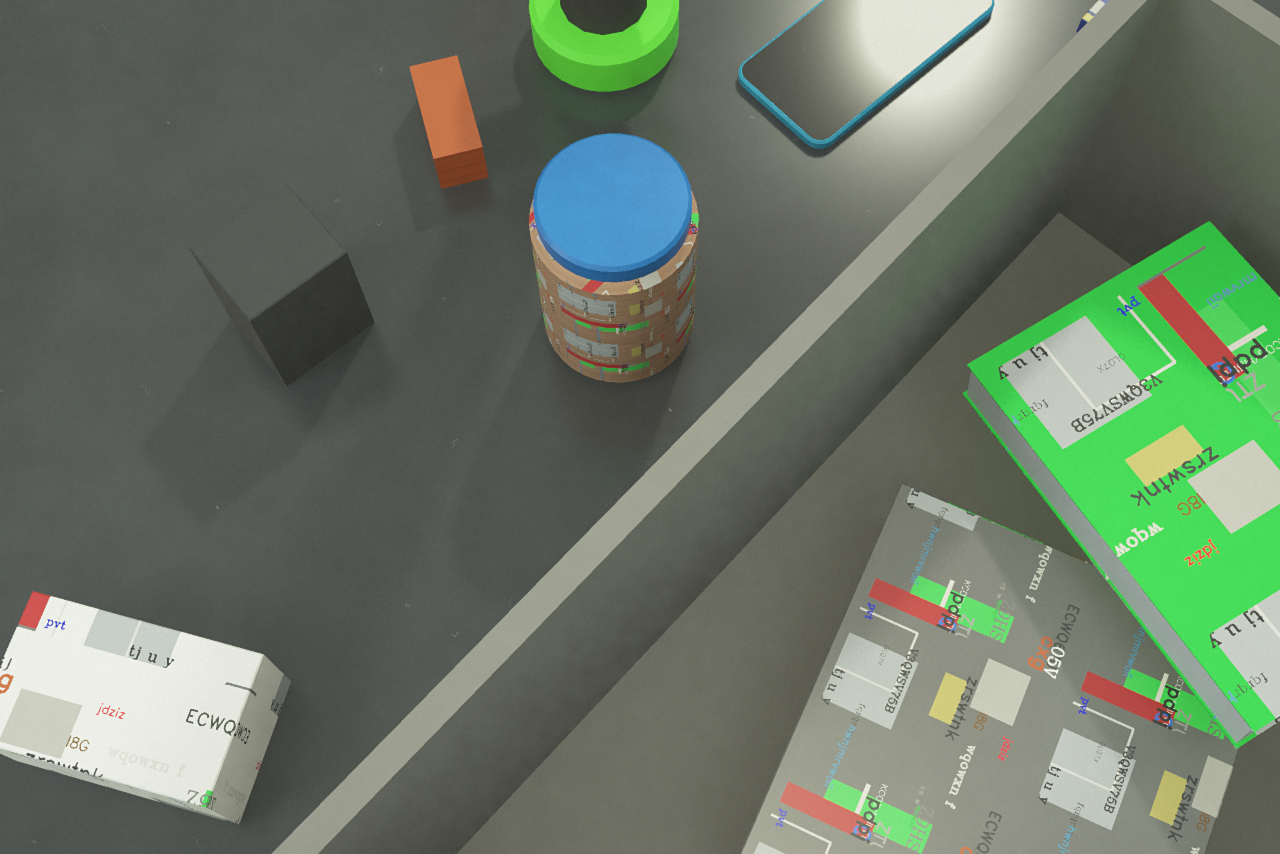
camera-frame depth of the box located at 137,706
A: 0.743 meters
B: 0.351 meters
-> A
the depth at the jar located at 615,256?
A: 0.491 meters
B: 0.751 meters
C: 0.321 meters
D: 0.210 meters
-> B
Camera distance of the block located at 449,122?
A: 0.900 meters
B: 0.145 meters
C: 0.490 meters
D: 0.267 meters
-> A
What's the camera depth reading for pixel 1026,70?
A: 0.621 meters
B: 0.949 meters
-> B
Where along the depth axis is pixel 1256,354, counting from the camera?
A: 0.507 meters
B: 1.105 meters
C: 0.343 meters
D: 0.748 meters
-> D
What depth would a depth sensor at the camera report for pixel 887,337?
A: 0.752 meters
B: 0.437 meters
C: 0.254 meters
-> A
